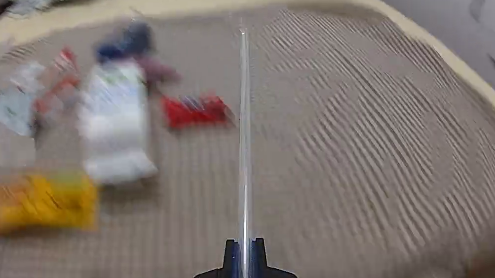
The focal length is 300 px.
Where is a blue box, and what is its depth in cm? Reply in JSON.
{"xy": [127, 41], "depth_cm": 54.7}
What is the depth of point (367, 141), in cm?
41.8
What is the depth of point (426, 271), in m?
0.321
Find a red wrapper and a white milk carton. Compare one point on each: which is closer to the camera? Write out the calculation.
Red wrapper: pixel (195, 110), depth ≈ 44.2 cm
White milk carton: pixel (114, 120), depth ≈ 32.2 cm
Comparison: 32.2 < 44.2
Closer: white milk carton
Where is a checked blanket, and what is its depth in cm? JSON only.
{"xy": [370, 139], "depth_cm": 42.0}
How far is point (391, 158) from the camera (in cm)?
39.5
